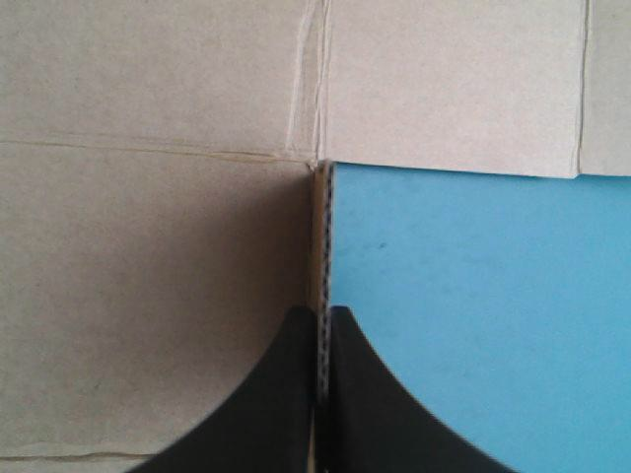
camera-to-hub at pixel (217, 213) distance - Not in view
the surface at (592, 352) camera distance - 8.3 in
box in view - Yes
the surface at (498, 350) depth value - 7.9 in
